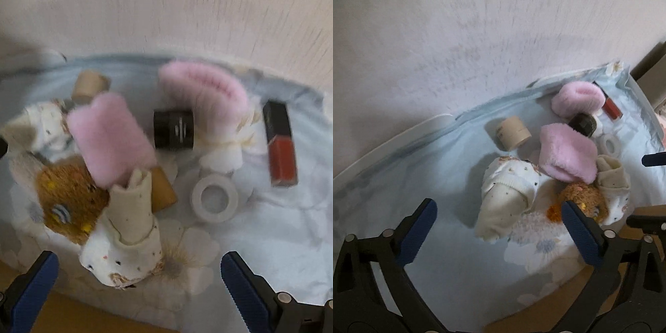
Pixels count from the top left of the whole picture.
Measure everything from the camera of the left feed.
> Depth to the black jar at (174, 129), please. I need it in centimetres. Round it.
The depth is 15 centimetres.
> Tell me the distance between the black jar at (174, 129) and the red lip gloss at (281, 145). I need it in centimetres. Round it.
Roughly 9 centimetres.
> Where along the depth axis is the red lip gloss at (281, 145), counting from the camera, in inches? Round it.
About 5 inches.
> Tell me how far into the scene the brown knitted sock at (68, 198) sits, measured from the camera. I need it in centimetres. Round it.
Looks like 15 centimetres.
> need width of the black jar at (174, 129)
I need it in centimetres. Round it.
Probably around 3 centimetres.
